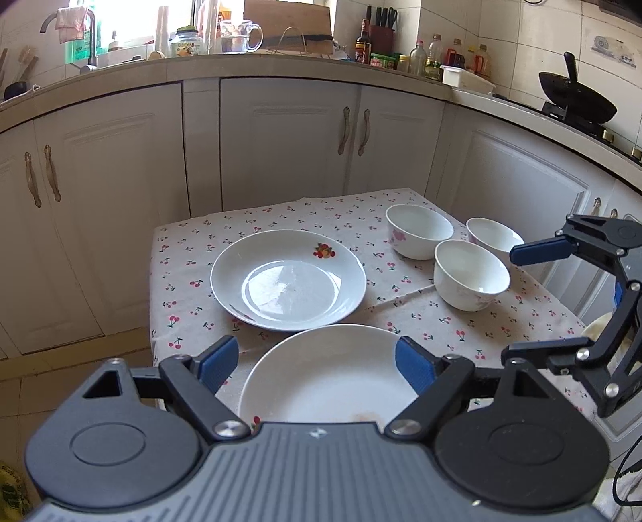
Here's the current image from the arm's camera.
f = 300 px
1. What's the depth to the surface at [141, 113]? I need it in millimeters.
About 502 millimeters
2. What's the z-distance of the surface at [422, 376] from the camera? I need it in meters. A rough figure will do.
About 0.11 meters
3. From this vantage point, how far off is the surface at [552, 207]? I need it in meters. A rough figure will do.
About 0.64 meters
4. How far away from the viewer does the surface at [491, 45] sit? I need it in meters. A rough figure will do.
About 0.94 meters
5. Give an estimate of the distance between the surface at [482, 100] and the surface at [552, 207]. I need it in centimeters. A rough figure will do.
About 37 centimeters
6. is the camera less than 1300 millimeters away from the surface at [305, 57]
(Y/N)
Y
